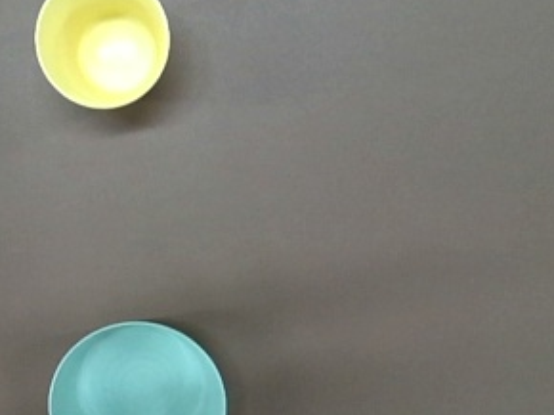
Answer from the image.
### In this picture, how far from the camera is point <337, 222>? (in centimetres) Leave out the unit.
53

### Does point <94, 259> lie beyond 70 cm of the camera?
No.

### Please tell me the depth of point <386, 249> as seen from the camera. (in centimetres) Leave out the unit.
53

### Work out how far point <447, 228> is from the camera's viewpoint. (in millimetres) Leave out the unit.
536

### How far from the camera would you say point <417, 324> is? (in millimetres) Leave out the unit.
541

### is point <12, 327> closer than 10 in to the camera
No.

